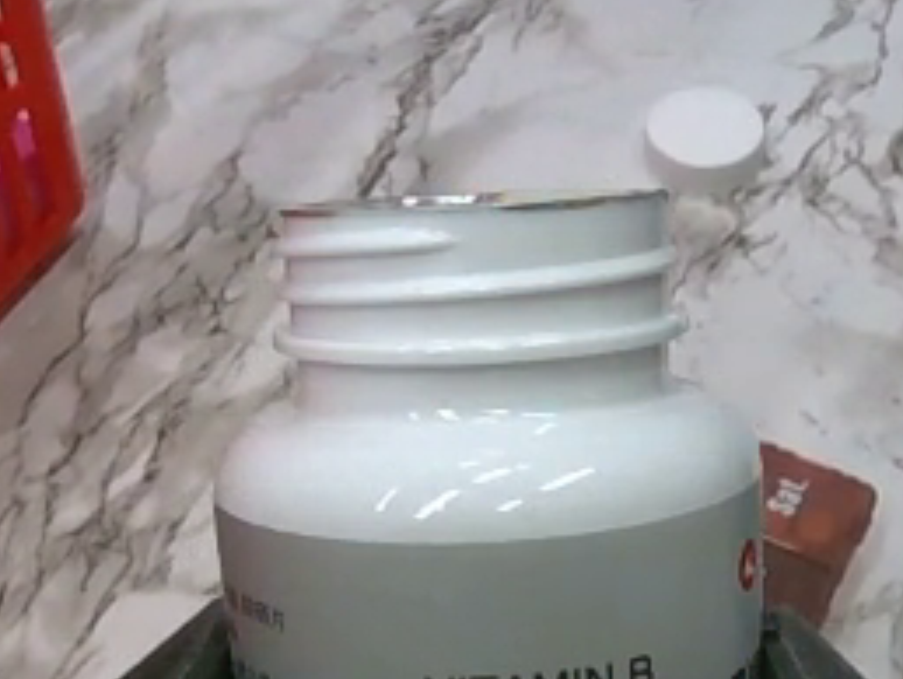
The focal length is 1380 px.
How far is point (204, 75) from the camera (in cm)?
48.6
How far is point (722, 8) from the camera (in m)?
0.501
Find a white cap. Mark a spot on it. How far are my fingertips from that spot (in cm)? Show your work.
Where the fingertips would meet: at (514, 644), depth ≈ 14.9 cm
White cap: at (708, 131), depth ≈ 45.7 cm
Ahead = object depth − fingertip depth = 45.7 − 14.9 = 30.8 cm
Right of the fingertips ≈ 5.2 cm
Down from the fingertips ≈ -13.2 cm
Total distance = √(ahead² + right² + down²) = √(30.8² + 5.2² + (-13.2)²) = 33.9 cm
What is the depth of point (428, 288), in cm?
10.1
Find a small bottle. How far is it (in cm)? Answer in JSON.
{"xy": [488, 526], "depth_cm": 10.2}
